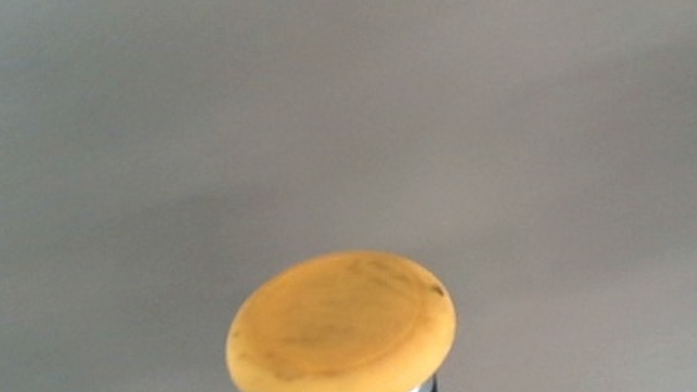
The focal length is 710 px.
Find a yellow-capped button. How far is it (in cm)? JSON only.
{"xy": [349, 330], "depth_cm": 11.5}
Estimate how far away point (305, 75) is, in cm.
21.5
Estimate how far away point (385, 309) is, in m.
0.118
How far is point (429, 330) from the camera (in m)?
0.115
